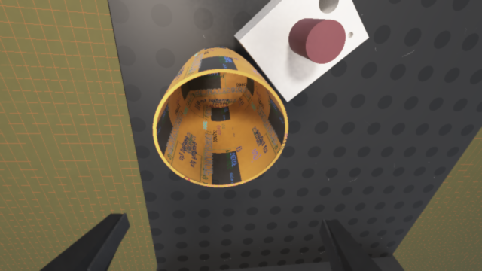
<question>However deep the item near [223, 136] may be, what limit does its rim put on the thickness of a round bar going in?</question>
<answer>5 inches</answer>
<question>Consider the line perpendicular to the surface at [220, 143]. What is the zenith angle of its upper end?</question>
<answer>88 deg</answer>
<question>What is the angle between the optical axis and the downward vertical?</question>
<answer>30 deg</answer>
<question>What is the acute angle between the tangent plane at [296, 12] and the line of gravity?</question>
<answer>90 deg</answer>
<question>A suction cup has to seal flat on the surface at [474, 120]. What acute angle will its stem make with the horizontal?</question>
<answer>90 deg</answer>
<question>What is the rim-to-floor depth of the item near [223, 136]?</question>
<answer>7 inches</answer>
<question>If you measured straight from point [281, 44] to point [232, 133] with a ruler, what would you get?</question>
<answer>5 inches</answer>
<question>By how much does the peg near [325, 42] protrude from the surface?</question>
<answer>2 inches</answer>
